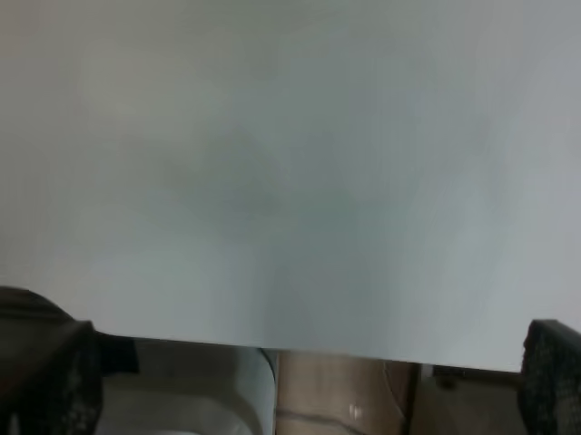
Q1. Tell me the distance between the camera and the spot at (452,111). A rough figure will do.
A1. 23 cm

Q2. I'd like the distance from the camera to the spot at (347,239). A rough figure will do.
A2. 24 cm

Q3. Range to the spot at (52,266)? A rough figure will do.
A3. 24 cm

